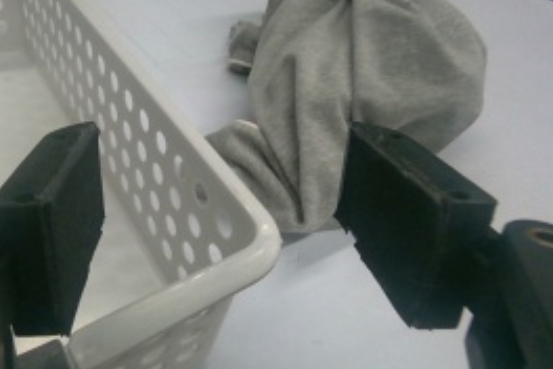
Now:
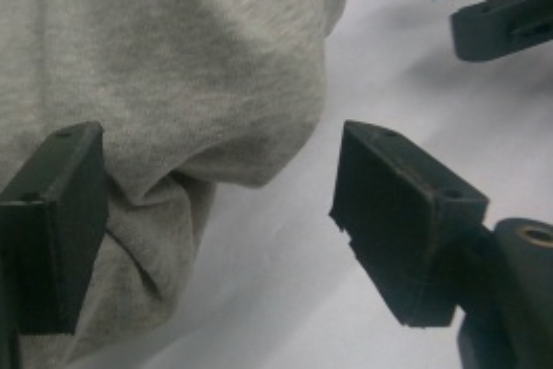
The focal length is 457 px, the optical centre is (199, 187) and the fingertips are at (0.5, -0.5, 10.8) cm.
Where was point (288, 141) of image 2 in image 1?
[463, 120]
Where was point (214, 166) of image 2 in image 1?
[421, 130]
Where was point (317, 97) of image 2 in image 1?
[480, 102]
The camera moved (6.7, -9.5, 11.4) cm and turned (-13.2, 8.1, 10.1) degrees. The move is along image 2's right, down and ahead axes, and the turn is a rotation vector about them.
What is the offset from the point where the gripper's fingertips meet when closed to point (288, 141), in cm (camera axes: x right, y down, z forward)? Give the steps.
Same point in image 1: (463, 120)
Lens distortion: small
With the camera's turn undone = (463, 120) rotated by (13.2, -8.1, -10.1) degrees = (374, -26)
Disparity in y = -26 - 141 = -167 px
Pixels from centre = -26 - 187 = -213 px
Depth = (focal length * move down - pixels from centre * move ahead) / disparity = (457 * (-9.5) - (-213) * 11.4) / (-167) = (-4341.5 - (-2428.2)) / (-167) = -1913.3 / (-167) = 11.5 cm
Right of the camera = (x - centre x) * depth / focal length = (288 - 199) * 11.5 / 457 = 2.2 cm
Down from the camera = (y - centre y) * depth / focal length = (141 - 187) * 11.5 / 457 = -1.2 cm
From the fingertips = (right, down, depth) - fingertips = (2.2, -1.2, 11.5) - (0.5, -0.5, 10.8) = (1.7, -0.7, 0.7) cm
Between the fingers? maybe
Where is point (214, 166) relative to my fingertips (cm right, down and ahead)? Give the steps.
Same point in image 1: (421, 130)
Lens distortion: small
With the camera's turn undone = (421, 130) rotated by (13.2, -8.1, -10.1) degrees = (335, -9)
Disparity in y = -9 - 166 = -175 px
Pixels from centre = -9 - 187 = -196 px
Depth = (focal length * move down - pixels from centre * move ahead) / disparity = (457 * (-9.5) - (-196) * 11.4) / (-175) = (-4341.5 - (-2234.4)) / (-175) = -2107.1 / (-175) = 12.0 cm
Right of the camera = (x - centre x) * depth / focal length = (214 - 199) * 12.0 / 457 = 0.4 cm
Down from the camera = (y - centre y) * depth / focal length = (166 - 187) * 12.0 / 457 = -0.6 cm
From the fingertips = (right, down, depth) - fingertips = (0.4, -0.6, 12.0) - (0.5, -0.5, 10.8) = (-0.1, -0.1, 1.2) cm
Between the fingers? maybe
